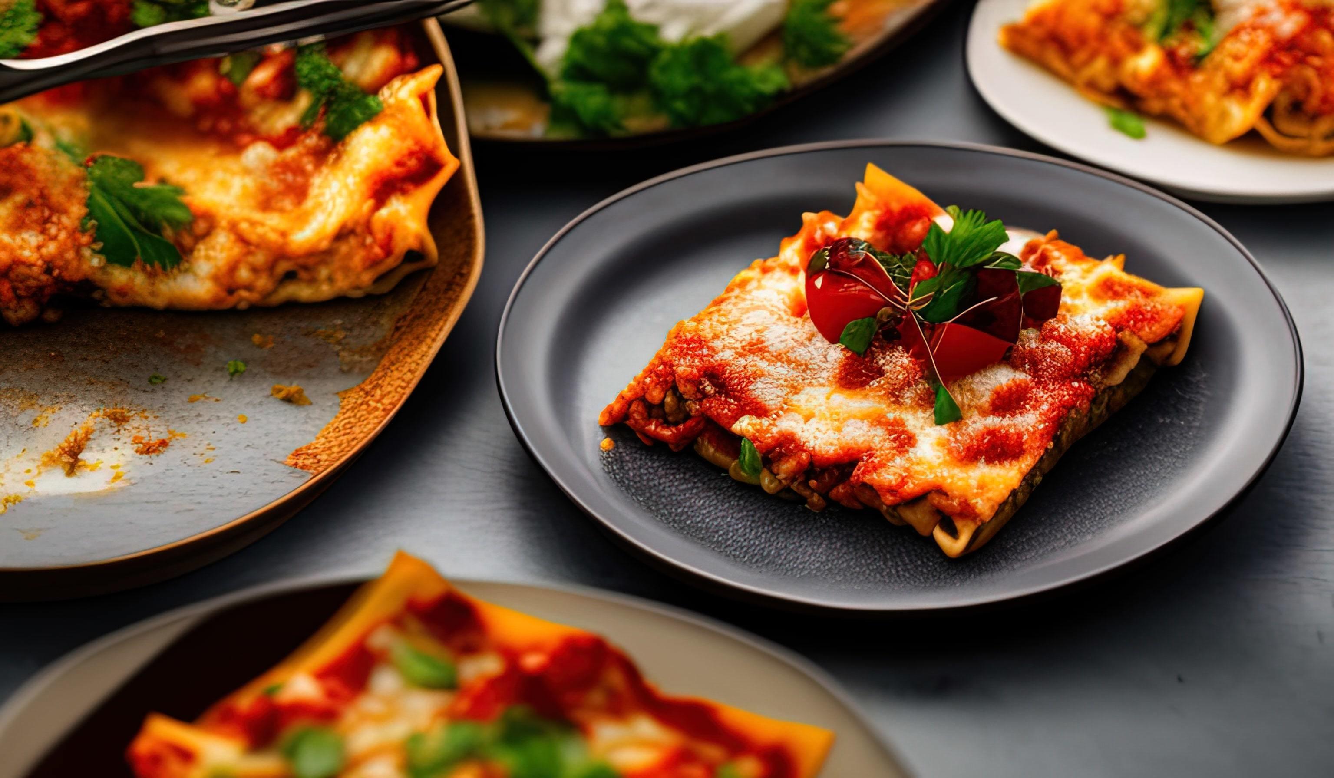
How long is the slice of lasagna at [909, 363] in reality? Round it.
~7 inches
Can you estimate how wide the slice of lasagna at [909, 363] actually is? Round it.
~5 inches
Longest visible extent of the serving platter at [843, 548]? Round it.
~10 inches
